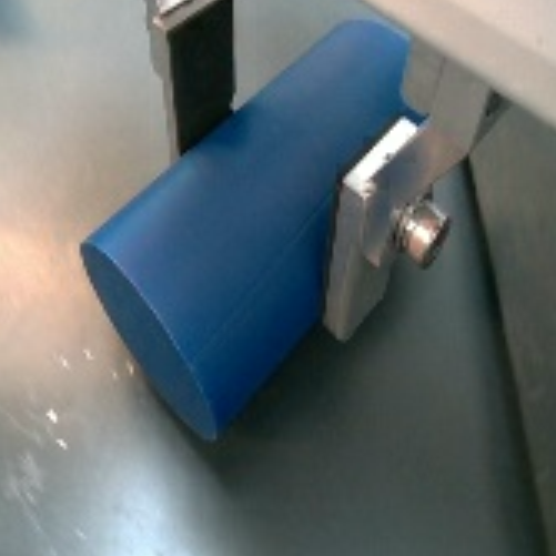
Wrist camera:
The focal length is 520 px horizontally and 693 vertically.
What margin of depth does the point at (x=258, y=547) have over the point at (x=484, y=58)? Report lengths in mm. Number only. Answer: 60
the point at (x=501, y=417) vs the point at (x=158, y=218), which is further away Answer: point at (x=501, y=417)
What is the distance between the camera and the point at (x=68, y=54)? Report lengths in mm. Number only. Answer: 216
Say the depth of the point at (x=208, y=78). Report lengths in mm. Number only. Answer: 152
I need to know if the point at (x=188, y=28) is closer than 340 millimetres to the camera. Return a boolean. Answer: true
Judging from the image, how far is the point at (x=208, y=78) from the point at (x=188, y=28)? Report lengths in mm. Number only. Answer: 14
